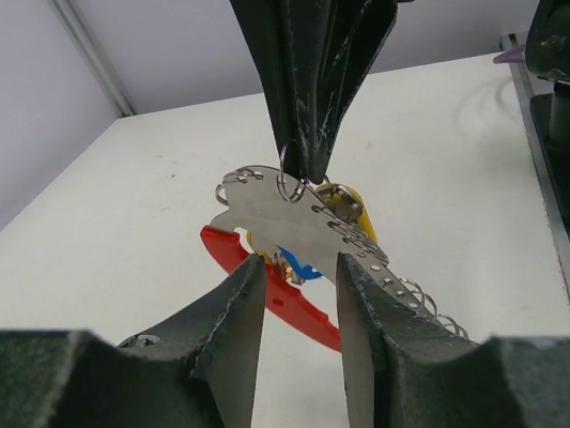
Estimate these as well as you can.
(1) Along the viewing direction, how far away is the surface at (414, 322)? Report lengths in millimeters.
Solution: 86 millimeters
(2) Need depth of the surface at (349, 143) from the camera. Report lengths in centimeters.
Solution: 51.2 centimeters
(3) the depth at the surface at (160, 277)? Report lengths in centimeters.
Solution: 43.5 centimeters
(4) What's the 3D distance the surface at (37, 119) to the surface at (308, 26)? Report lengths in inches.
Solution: 28.5 inches
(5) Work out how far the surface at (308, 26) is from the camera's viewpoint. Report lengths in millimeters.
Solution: 130 millimeters
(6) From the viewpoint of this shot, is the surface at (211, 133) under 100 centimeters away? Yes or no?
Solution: yes
